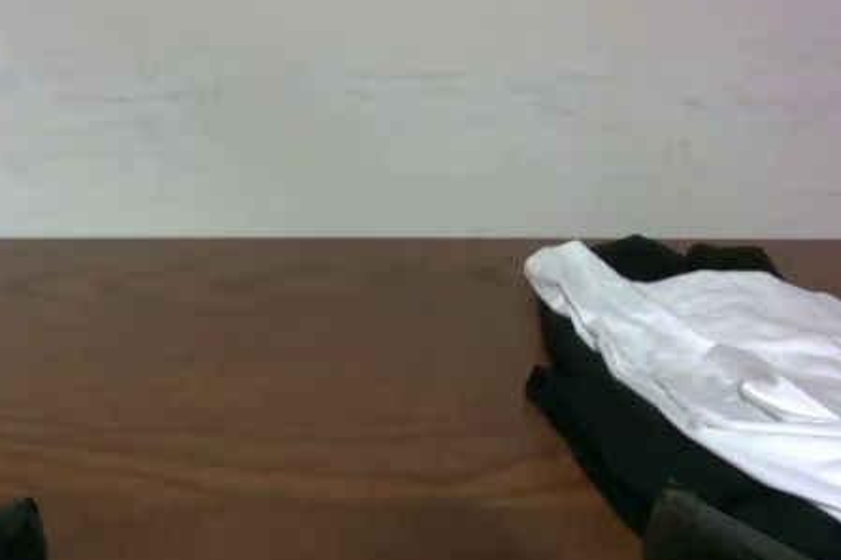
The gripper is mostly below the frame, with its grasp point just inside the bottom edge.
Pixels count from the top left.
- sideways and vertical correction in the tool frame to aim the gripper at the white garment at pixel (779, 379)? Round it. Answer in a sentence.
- In the tool frame, pointing the fingers straight at the white garment at pixel (779, 379) calls for a shift of 25 centimetres to the right and 10 centimetres down.
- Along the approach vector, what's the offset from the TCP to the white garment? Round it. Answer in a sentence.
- The white garment is 23 centimetres ahead.
